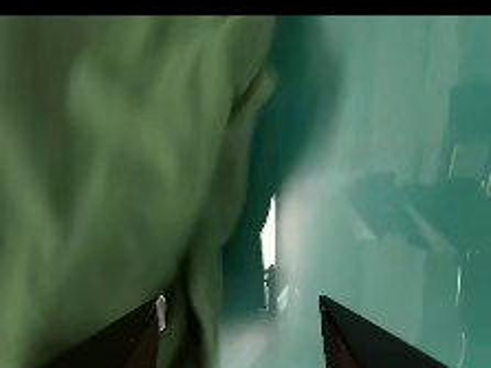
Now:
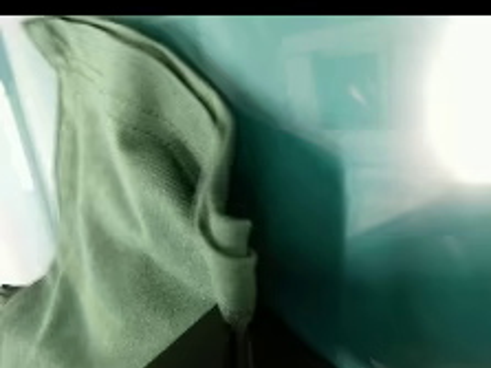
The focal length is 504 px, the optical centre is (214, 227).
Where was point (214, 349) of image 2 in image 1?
on the gripper
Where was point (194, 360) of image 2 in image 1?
on the gripper
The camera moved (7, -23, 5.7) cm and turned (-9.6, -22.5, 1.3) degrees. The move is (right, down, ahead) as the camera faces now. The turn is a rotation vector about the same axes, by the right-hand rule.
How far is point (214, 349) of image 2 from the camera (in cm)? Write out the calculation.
Same point in image 1: it moves with the camera, so can't triangulate
Estimated depth ≈ 14.9 cm
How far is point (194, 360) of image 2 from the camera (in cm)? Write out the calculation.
Same point in image 1: it moves with the camera, so can't triangulate
Estimated depth ≈ 14.0 cm
